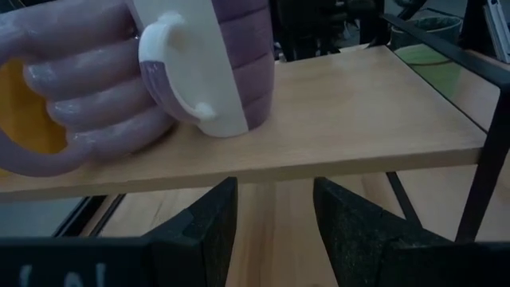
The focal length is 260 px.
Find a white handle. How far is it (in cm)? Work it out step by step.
Position in the image: (165, 72)
Endpoints: (155, 22), (188, 120)
Apparent span = sqrt((188 - 155)^2 + (120 - 22)^2) = 103 px
True span: about 5.2 cm
Depth = focal length * true span / apparent span = 260 * 5.2 / 103 = 13.1 cm
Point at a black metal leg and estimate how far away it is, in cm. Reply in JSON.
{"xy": [495, 151], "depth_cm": 12.8}
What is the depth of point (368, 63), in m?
0.249
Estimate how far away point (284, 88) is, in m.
0.240
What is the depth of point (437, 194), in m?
0.280
